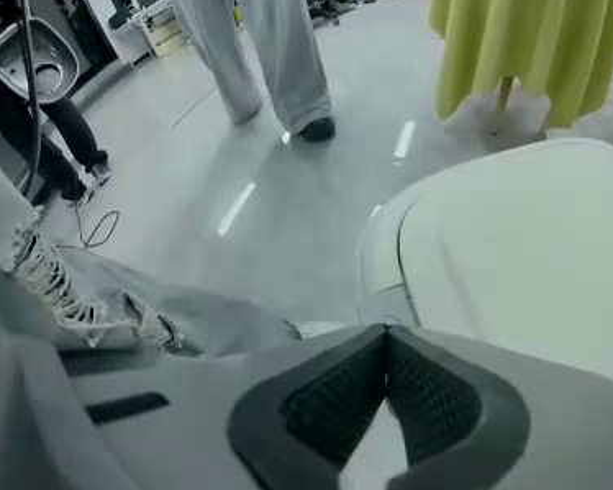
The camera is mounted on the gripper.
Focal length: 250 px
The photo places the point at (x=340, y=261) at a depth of 25.3 in.
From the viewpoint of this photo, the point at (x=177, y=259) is 34.0 in away.
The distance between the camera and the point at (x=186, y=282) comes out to 32.0 in.
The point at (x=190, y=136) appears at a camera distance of 49.2 in.
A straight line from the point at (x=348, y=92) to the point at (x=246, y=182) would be 24.4 in long.
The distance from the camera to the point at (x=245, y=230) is 32.0 in.
